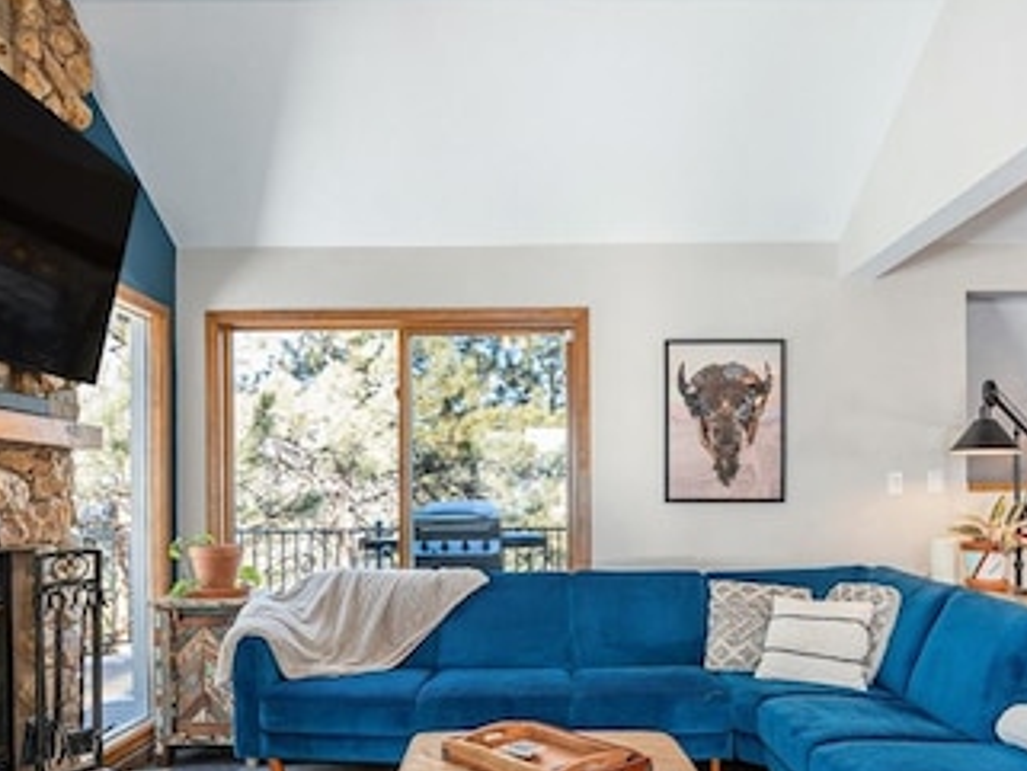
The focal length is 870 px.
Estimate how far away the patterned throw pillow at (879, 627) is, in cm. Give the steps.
Edges: (830, 589), (877, 679)
True size ≈ 40.7 cm
Apparent size = √((877 - 830)² + (679 - 589)²) = 102 px
Depth = focal length · true size / apparent size = 870 · 40.7 / 102 = 347.1 cm
